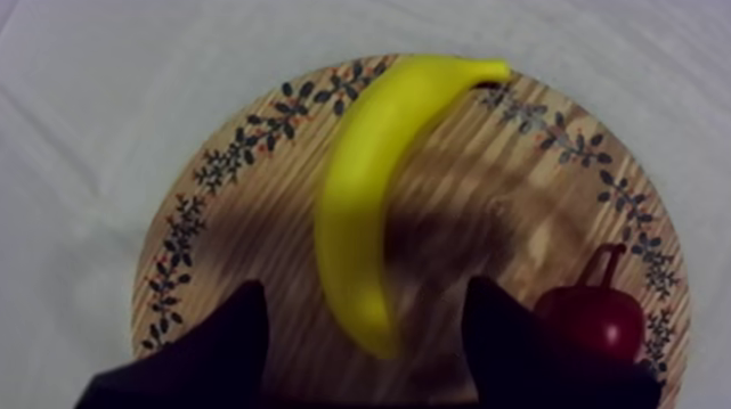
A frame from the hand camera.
(1) Estimate the true distance between point (570, 190) and point (358, 87). Give it in cm. Roughly is fine. Leave out the unit.
Solution: 12
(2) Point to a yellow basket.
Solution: not in view
(3) How far away from the viewer does the wooden board at (479, 188) sit? Give it in cm. Roughly is fine. Leave out the unit.
Solution: 22
(4) How far into the scene is the banana at (370, 165), counting from the camera? Give it in cm. Roughly is fine. Leave out the unit.
Solution: 20
(5) Estimate the camera's range to point (228, 293). Give it in cm. Roughly is fine. Leave out the unit.
Solution: 23
